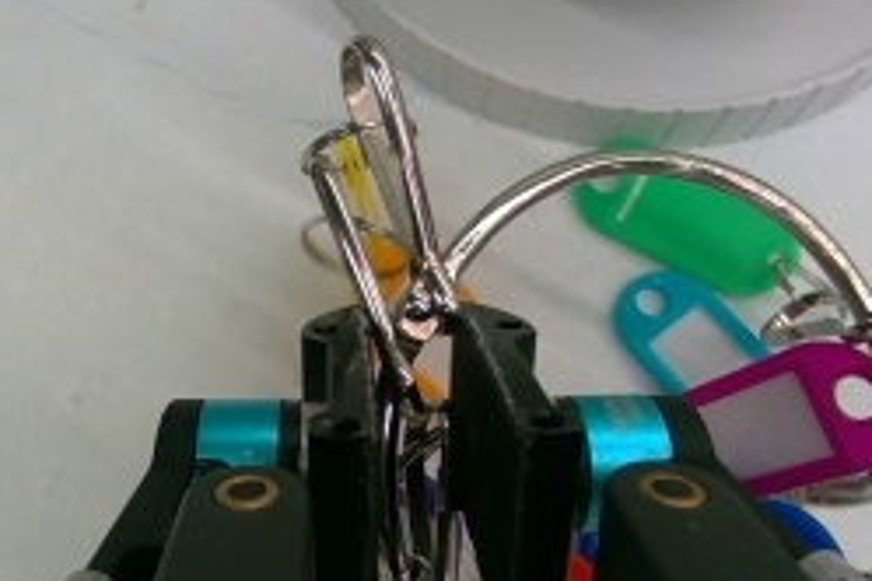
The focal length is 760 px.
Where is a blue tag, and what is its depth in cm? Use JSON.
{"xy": [677, 320], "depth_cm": 15.8}
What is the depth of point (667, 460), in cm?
8.0
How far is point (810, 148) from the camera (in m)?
0.17
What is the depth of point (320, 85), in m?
0.18
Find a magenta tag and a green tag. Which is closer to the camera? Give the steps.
Magenta tag: at (800, 411), depth: about 9.1 cm
Green tag: at (688, 229), depth: about 16.1 cm
Comparison: 9.1 < 16.1
Answer: magenta tag
